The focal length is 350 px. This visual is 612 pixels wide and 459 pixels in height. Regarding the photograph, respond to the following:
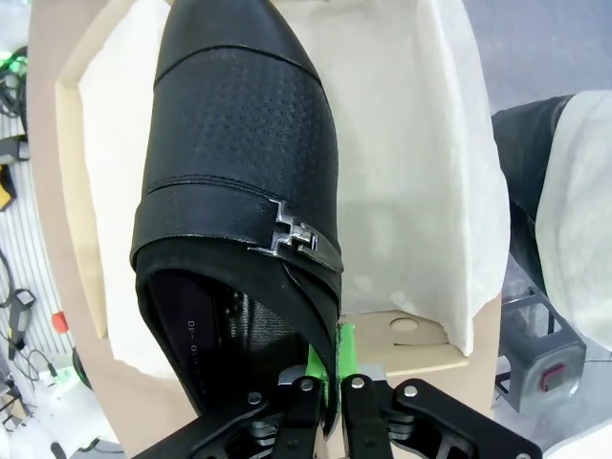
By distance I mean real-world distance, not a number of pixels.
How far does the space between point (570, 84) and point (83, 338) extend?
5.491 ft

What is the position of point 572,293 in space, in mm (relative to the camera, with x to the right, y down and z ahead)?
(325, 62, 316)

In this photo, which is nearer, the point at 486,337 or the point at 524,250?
the point at 486,337

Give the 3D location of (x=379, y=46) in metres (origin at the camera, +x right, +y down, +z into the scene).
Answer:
(0.079, -0.185, 0.292)

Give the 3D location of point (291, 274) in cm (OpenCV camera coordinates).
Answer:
(-0.2, 1.2, 12.0)

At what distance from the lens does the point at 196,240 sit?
11.0 cm

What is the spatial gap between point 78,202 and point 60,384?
0.429 m

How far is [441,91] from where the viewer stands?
0.652 feet

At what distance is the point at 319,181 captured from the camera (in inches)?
5.60

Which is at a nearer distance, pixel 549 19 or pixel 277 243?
pixel 277 243

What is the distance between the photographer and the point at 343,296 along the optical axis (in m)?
0.351

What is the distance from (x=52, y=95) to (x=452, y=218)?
0.530m

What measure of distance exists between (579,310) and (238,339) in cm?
39.8

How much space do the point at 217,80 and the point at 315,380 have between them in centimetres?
11.9

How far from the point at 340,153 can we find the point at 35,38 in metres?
0.530

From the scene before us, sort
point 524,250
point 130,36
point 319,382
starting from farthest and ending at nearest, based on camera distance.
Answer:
point 524,250 → point 130,36 → point 319,382

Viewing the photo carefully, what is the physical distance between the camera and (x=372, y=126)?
1.020 feet

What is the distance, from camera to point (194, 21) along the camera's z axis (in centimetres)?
13.7

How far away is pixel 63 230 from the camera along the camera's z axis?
0.423 m

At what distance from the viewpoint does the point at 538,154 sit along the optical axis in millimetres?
371

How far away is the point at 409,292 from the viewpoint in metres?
0.335

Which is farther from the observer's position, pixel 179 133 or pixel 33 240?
pixel 33 240

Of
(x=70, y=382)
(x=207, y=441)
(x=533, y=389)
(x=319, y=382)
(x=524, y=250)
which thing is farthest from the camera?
(x=533, y=389)
